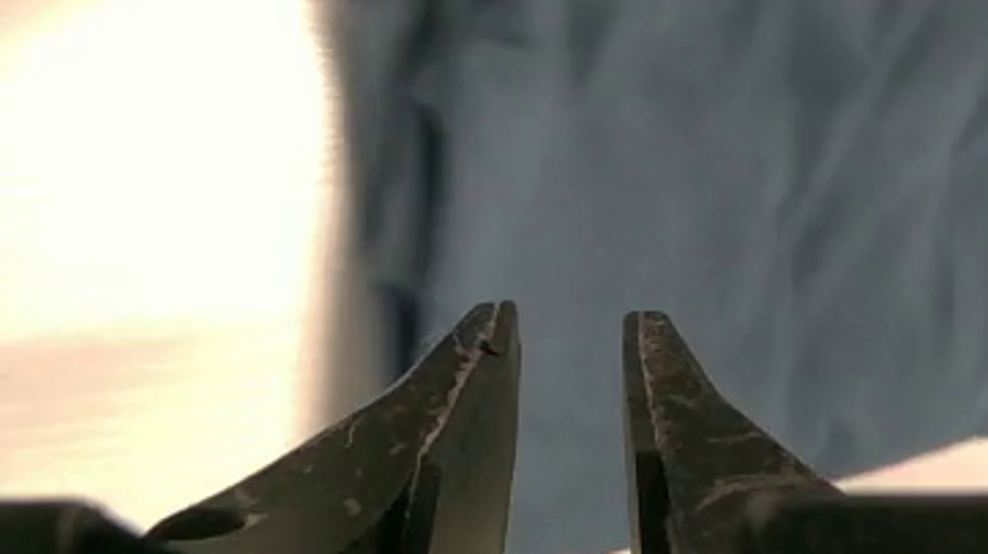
[request] what sideways move puts the gripper in line with the teal-blue cloth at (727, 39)? (Unit: cm) Tell me briefly.
[reply] Maybe 3 centimetres right.
[request] if the hand moves 21 centimetres straight ahead, does it still fall short of the teal-blue cloth
Write 1 for yes and 0 for no.
[reply] 0
